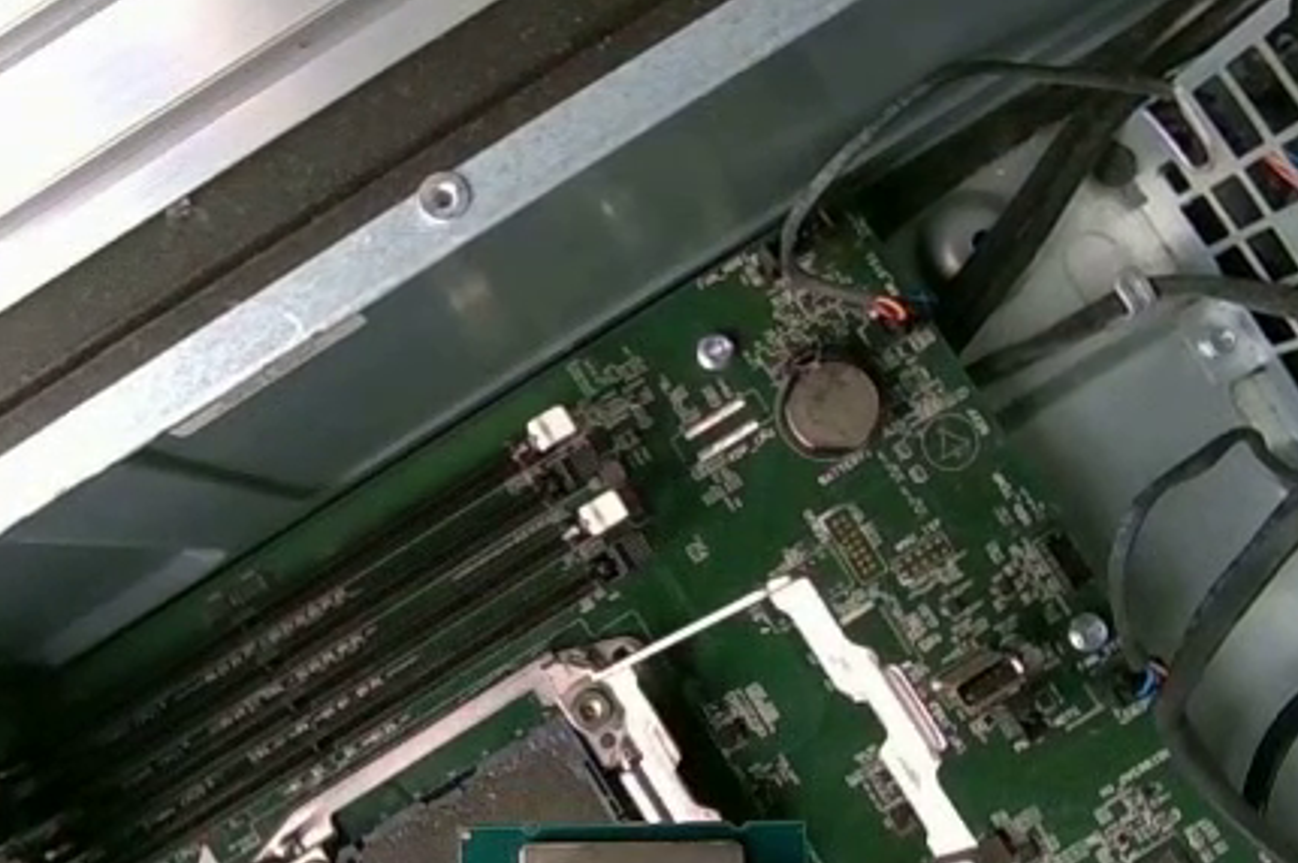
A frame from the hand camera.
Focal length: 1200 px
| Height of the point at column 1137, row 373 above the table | 0.0 centimeters |
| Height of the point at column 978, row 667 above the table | 2.8 centimeters |
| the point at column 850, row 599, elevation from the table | 1.5 centimeters |
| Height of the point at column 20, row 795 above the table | 2.0 centimeters |
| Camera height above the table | 27.8 centimeters |
